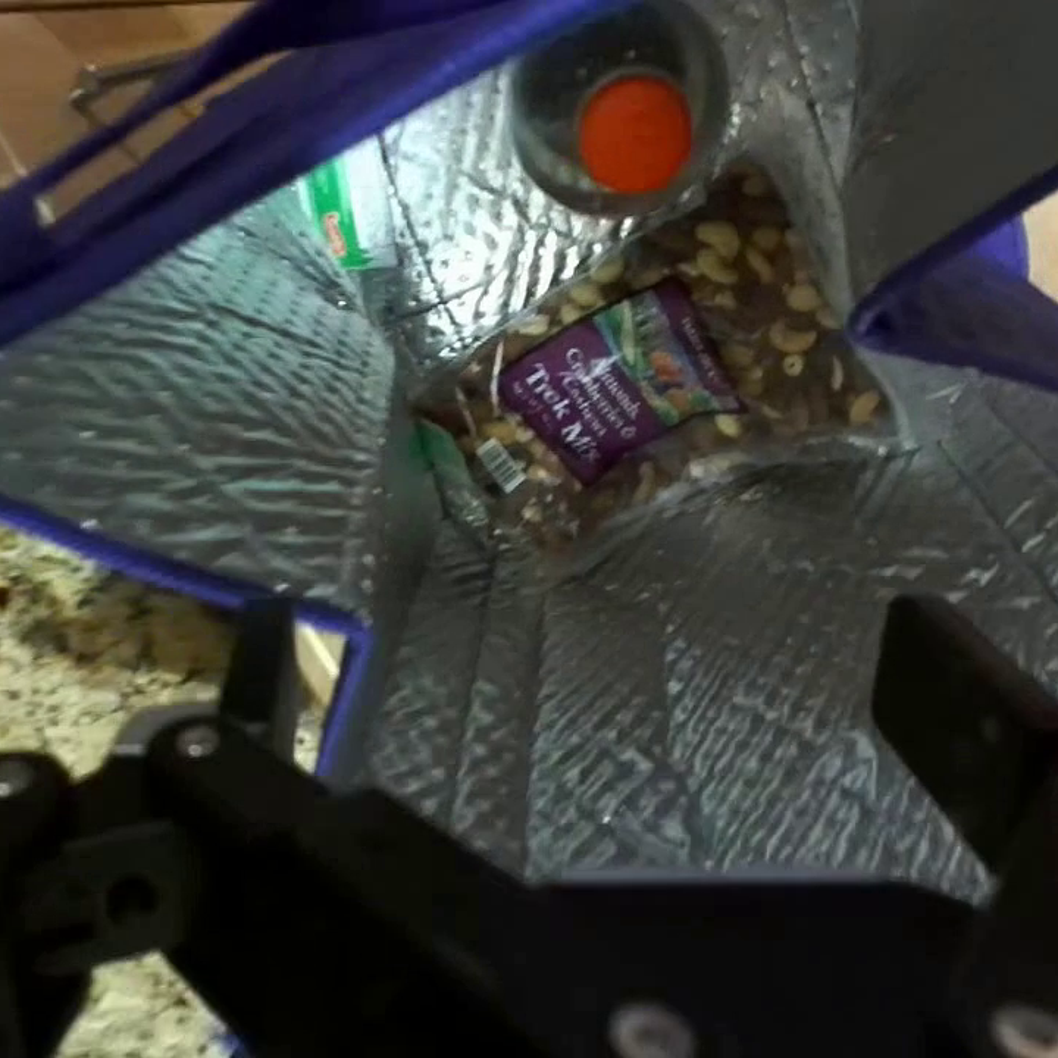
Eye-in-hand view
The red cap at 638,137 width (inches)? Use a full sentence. Width-wise, the red cap at 638,137 comes in at 1.9 in.
